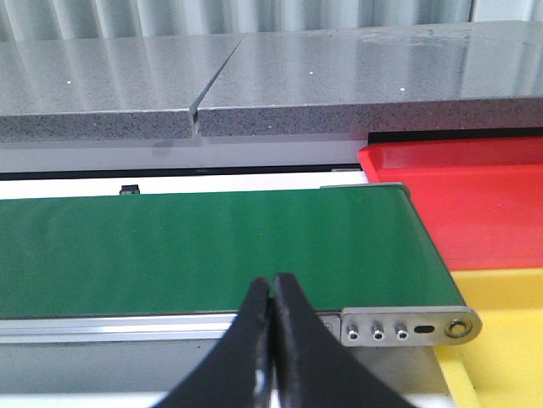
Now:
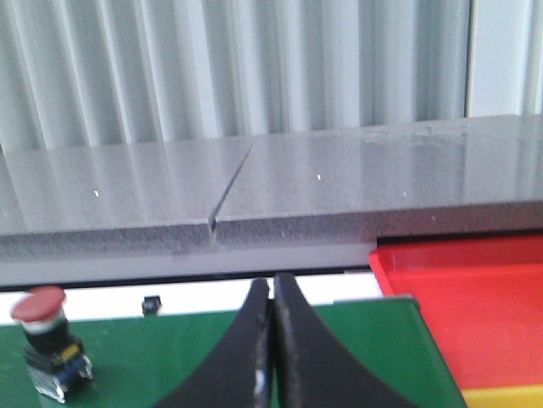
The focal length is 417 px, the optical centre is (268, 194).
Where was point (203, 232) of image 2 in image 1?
[183, 121]
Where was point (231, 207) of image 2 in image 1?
[214, 98]
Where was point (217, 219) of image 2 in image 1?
[199, 109]
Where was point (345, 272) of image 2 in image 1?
[333, 170]
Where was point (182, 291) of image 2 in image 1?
[163, 185]
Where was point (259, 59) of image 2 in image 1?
out of view
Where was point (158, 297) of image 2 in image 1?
[136, 185]
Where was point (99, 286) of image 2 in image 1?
[75, 178]
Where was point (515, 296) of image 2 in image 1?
[505, 194]
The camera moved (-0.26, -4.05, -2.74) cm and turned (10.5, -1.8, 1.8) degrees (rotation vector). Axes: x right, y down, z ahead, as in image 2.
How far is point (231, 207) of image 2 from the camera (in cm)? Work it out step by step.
In image 1: (214, 98)
Lens distortion: small
Without the rotation = (214, 98) rotated by (-10.5, 1.8, -1.8) degrees = (227, 178)
Parallax in y = 178 - 207 = -29 px
Pixels from centre = 178 - 194 = -16 px
Depth = (focal length · move down - pixels from centre · move ahead) / parallax = (417 · (-4.05) - (-16) · (-2.74)) / (-29) = (-1688.85 - 43.84) / (-29) = -1732.69 / (-29) = 59.7 cm
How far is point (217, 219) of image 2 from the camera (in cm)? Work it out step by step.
In image 1: (199, 109)
Lens distortion: small
Without the rotation = (199, 109) rotated by (-10.5, 1.8, -1.8) degrees = (212, 189)
Parallax in y = 189 - 219 = -30 px
Pixels from centre = 189 - 194 = -5 px
Depth = (focal length · move down - pixels from centre · move ahead) / parallax = (417 · (-4.05) - (-5) · (-2.74)) / (-30) = (-1688.85 - 13.7) / (-30) = -1702.55 / (-30) = 56.8 cm
